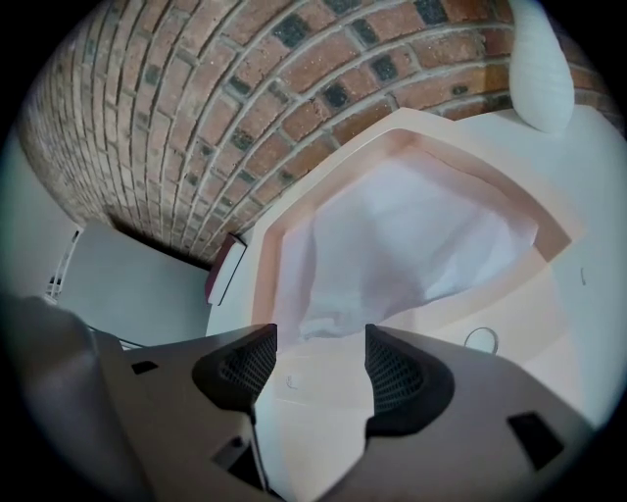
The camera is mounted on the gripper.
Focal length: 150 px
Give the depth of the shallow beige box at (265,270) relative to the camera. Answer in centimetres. 23.4 cm
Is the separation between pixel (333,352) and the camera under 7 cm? No
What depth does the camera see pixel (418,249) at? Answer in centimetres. 13.6 cm
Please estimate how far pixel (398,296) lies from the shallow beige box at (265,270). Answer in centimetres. 19.3 cm
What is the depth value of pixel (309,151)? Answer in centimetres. 26.8 cm
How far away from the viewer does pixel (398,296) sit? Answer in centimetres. 13.2 cm
